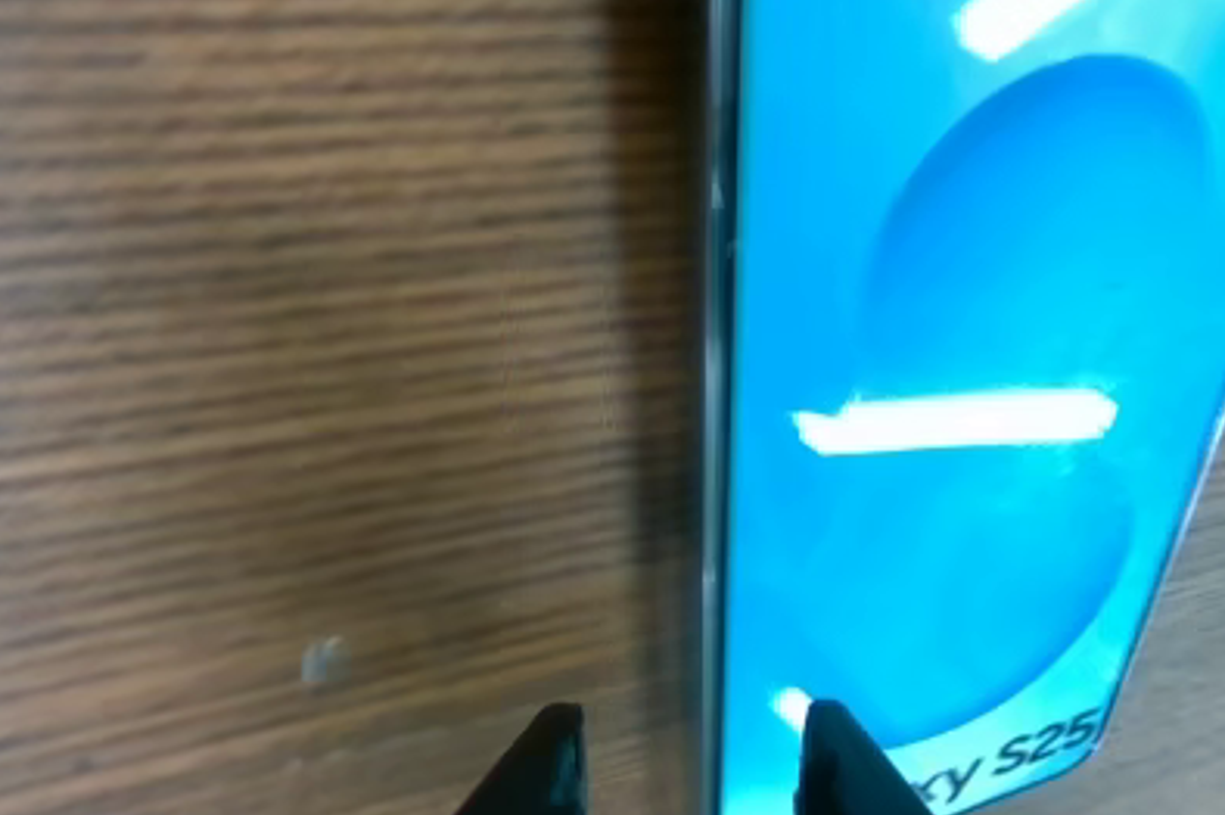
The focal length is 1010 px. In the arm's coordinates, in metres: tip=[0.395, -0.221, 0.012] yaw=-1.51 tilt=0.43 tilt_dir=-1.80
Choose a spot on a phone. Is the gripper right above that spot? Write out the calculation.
Phone: at (1043, 17)
Going straight down, the gripper lands at: (602, 580)
Offset right in the image ≈ 0.037 m
Offset up in the image ≈ 0.061 m
Image right, in the arm's axes = (cos(yaw), sin(yaw)) = (cos(-1.51), sin(-1.51)) = (0.061, -0.998)
Image up, in the arm's axes = (-sin(yaw), cos(yaw)) = (0.998, 0.061)
Move = offset right * image right + offset up * image up = 0.037 * (0.061, -0.998) + 0.061 * (0.998, 0.061) = (0.063, -0.033) m
Goal = tip + move = (0.395, -0.221) + (0.063, -0.033) = (0.458, -0.254) m
Distance to move = sqrt(0.063^2 + (-0.033)^2) = 0.071 m
Lined up (within 0.02 m)? 0.071 >= 0.02, so no
